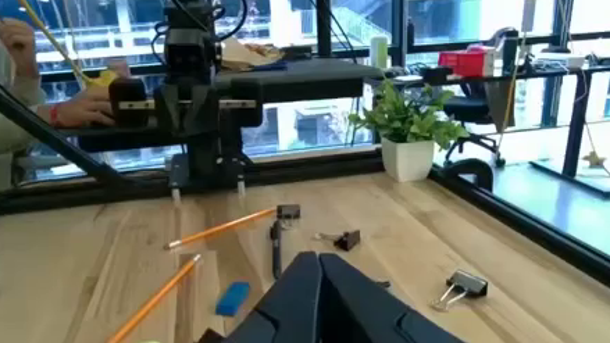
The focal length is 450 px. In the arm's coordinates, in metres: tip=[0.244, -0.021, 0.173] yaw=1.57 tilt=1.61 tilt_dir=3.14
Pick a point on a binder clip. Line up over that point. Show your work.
Binder clip: at (467, 283)
Going straight down, the gripper lands: below the picture
Gap right in the picture ≈ 0.163 m
Gap up in the picture ≈ 0.289 m
Picture right, in the arm's axes = (cos(yaw), sin(yaw)) = (cos(1.57), sin(1.57)) = (0.001, 1.000)
Picture up, in the arm's axes = (-sin(yaw), cos(yaw)) = (-1.000, 0.001)
Move = gap right × picture right + gap up × picture up = 0.163 × (0.001, 1.000) + 0.289 × (-1.000, 0.001) = (-0.289, 0.163) m
Target = tip + move = (0.244, -0.021) + (-0.289, 0.163) = (-0.045, 0.142) m
Distance to move = √((-0.289)² + 0.163²) = 0.332 m
Lined up already (within 0.02 m)? 0.332 ≥ 0.02, so no
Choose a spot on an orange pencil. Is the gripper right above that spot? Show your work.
Orange pencil: at (154, 299)
Going straight down, the gripper lands: below the picture
Gap right in the picture ≈ -0.145 m
Gap up in the picture ≈ 0.300 m
Picture right, in the arm's axes = (cos(yaw), sin(yaw)) = (cos(1.57), sin(1.57)) = (0.001, 1.000)
Picture up, in the arm's axes = (-sin(yaw), cos(yaw)) = (-1.000, 0.001)
Move = gap right × picture right + gap up × picture up = -0.145 × (0.001, 1.000) + 0.300 × (-1.000, 0.001) = (-0.300, -0.145) m
Target = tip + move = (0.244, -0.021) + (-0.300, -0.145) = (-0.056, -0.166) m
Distance to move = √((-0.300)² + (-0.145)²) = 0.333 m
Lined up (within 0.02 m)? 0.333 ≥ 0.02, so no
